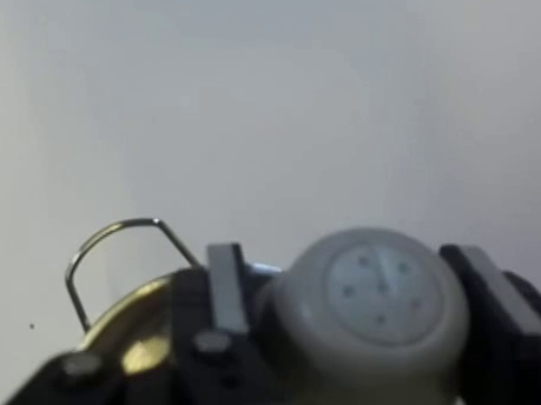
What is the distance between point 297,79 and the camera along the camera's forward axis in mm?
299

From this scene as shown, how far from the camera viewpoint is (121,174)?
0.290m

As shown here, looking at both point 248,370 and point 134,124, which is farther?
point 134,124

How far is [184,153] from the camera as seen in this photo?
29.2cm

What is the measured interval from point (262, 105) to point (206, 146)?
0.024 metres

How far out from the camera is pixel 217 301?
14.4 centimetres

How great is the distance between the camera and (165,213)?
289mm

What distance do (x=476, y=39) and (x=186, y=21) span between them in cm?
9.9

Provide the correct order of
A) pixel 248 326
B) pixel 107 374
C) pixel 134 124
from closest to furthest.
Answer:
pixel 107 374, pixel 248 326, pixel 134 124

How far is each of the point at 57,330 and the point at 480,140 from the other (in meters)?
0.155

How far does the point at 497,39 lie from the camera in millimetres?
305

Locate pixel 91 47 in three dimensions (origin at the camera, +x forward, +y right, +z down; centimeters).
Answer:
(29.6, -6.2, -5.4)

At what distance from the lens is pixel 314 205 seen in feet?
0.960

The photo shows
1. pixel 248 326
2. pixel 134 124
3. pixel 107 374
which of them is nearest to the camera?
pixel 107 374

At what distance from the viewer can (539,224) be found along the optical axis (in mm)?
297

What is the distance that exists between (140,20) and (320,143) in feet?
0.247

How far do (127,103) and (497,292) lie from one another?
17.4cm

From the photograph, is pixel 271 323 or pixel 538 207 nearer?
pixel 271 323

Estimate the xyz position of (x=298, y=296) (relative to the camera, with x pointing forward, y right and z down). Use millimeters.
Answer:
(137, 4, 15)

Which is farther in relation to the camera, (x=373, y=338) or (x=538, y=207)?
(x=538, y=207)

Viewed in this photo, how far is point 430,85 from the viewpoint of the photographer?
0.989 ft

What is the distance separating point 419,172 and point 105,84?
111 millimetres

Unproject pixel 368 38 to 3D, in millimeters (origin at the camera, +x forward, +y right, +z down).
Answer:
(302, 33, -56)
